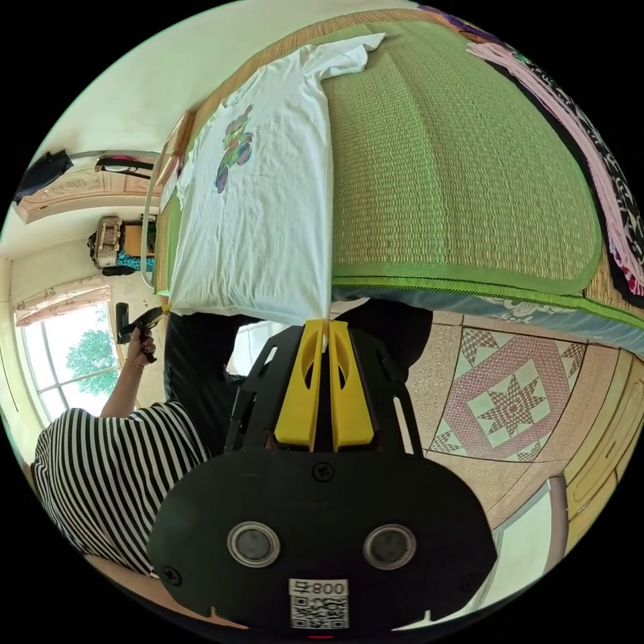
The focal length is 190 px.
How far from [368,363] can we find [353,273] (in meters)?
0.129

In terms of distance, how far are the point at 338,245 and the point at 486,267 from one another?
150 mm

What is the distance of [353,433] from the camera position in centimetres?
6.0

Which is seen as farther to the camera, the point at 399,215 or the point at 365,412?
the point at 399,215

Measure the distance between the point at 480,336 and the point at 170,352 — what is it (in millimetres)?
1009

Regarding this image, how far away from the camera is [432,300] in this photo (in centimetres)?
17.6

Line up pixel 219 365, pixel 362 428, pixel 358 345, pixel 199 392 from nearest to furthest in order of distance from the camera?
1. pixel 362 428
2. pixel 358 345
3. pixel 199 392
4. pixel 219 365

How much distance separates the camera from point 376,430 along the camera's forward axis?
60mm

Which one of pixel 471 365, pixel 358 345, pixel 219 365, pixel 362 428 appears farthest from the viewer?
pixel 471 365

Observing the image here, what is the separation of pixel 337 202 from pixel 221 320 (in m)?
0.477

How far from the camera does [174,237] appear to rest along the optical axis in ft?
1.728

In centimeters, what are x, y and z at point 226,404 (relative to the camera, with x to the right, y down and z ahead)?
(-19.6, 15.5, 32.5)

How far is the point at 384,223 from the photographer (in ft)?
0.536

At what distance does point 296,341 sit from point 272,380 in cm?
2.7

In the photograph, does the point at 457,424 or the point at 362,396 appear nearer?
the point at 362,396

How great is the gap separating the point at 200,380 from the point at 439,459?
109.8 centimetres

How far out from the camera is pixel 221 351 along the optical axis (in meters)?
0.490

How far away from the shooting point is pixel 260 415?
0.209ft

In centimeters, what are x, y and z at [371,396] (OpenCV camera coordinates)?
(1.9, 2.8, 7.2)

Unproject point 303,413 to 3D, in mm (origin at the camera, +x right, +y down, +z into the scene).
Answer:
(-8, 33, 66)

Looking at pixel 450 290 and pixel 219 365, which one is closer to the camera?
pixel 450 290

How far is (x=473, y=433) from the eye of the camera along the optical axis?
0.600 metres

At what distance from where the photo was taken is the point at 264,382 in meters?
0.077
